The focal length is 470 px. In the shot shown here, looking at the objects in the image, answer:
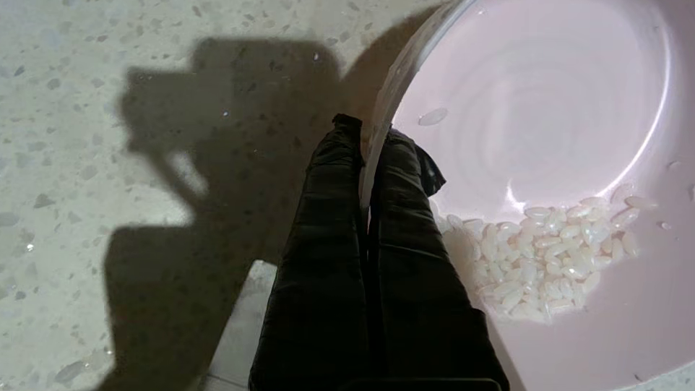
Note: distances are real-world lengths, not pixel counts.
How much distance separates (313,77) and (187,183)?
0.187 ft

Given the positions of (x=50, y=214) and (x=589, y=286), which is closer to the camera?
(x=50, y=214)

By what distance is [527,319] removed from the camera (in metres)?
0.174

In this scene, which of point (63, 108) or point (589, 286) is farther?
point (589, 286)

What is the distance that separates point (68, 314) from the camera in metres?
0.143

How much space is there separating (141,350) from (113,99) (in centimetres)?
8.2

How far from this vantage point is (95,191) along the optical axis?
14.6cm

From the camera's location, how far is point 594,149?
0.174m

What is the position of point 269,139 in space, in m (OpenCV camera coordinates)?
(-0.027, -0.020, 0.161)

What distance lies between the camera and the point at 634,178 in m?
0.175

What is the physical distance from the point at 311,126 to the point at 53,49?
0.088 m

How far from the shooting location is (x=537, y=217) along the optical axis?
0.178m

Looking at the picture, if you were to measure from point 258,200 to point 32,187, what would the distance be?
2.83 inches

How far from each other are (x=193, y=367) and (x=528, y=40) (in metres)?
0.152

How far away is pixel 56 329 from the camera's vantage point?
14.2cm

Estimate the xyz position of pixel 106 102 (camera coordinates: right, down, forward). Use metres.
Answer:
(-0.079, -0.031, 0.147)

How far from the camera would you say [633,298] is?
0.170 meters

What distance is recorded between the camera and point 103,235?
0.146m

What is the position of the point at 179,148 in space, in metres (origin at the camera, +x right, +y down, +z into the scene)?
(-0.056, -0.016, 0.153)

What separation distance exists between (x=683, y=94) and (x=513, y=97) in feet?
0.177
